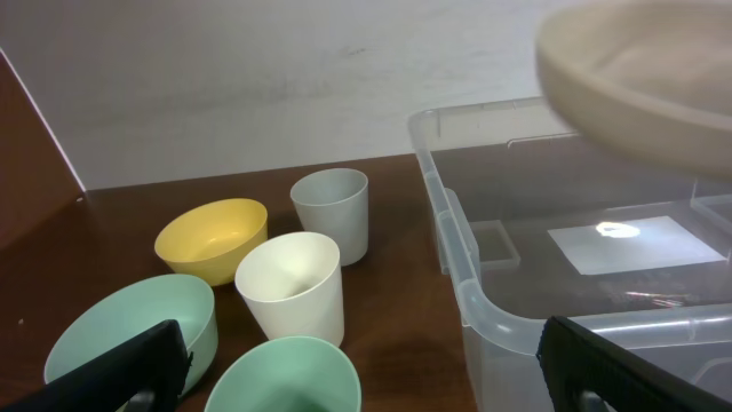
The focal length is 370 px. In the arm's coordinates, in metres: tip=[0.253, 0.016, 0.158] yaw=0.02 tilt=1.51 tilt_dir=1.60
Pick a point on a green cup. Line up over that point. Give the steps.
Green cup: at (293, 375)
Spot straight below the gripper: below the picture
Error right in the picture: about -0.057 m
Error up in the picture: about 0.071 m
Picture right, in the arm's axes = (cos(yaw), sin(yaw)) = (cos(0.02), sin(0.02)) = (1.000, 0.020)
Picture up, in the arm's axes = (-sin(yaw), cos(yaw)) = (-0.020, 1.000)
Move = error right * picture right + error up * picture up = -0.057 * (1.000, 0.020) + 0.071 * (-0.020, 1.000) = (-0.058, 0.070) m
New position = tip + move = (0.253, 0.016) + (-0.058, 0.070) = (0.195, 0.086) m
Distance to move = sqrt((-0.058)^2 + 0.070^2) = 0.091 m
Lined up before moving (within 0.02 m)? 0.091 >= 0.02, so no
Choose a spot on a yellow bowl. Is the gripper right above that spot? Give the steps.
Yellow bowl: at (204, 242)
Spot straight below the gripper: below the picture
Error right in the picture: about -0.217 m
Error up in the picture: about 0.298 m
Picture right, in the arm's axes = (cos(yaw), sin(yaw)) = (cos(0.02), sin(0.02)) = (1.000, 0.020)
Picture up, in the arm's axes = (-sin(yaw), cos(yaw)) = (-0.020, 1.000)
Move = error right * picture right + error up * picture up = -0.217 * (1.000, 0.020) + 0.298 * (-0.020, 1.000) = (-0.223, 0.294) m
New position = tip + move = (0.253, 0.016) + (-0.223, 0.294) = (0.030, 0.310) m
Distance to move = sqrt((-0.223)^2 + 0.294^2) = 0.369 m
Lined up (within 0.02 m)? 0.369 >= 0.02, so no
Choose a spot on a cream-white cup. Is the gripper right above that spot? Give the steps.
Cream-white cup: at (288, 272)
Spot straight below the gripper: below the picture
Error right in the picture: about -0.080 m
Error up in the picture: about 0.175 m
Picture right, in the arm's axes = (cos(yaw), sin(yaw)) = (cos(0.02), sin(0.02)) = (1.000, 0.020)
Picture up, in the arm's axes = (-sin(yaw), cos(yaw)) = (-0.020, 1.000)
Move = error right * picture right + error up * picture up = -0.080 * (1.000, 0.020) + 0.175 * (-0.020, 1.000) = (-0.084, 0.173) m
New position = tip + move = (0.253, 0.016) + (-0.084, 0.173) = (0.169, 0.189) m
Distance to move = sqrt((-0.084)^2 + 0.173^2) = 0.192 m
Lined up (within 0.02 m)? 0.192 >= 0.02, so no
